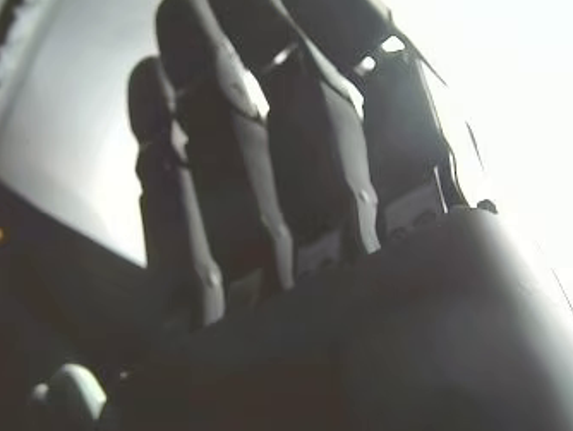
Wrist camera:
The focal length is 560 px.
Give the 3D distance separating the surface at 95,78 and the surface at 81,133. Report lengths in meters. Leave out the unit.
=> 0.054
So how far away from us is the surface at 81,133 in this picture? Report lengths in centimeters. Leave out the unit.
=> 46.0
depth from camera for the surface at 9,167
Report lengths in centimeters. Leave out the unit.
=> 49.5
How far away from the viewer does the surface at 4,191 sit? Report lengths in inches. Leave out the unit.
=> 20.1
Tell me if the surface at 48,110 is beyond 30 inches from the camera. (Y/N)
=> N
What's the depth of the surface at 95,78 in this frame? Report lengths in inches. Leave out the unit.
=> 16.9
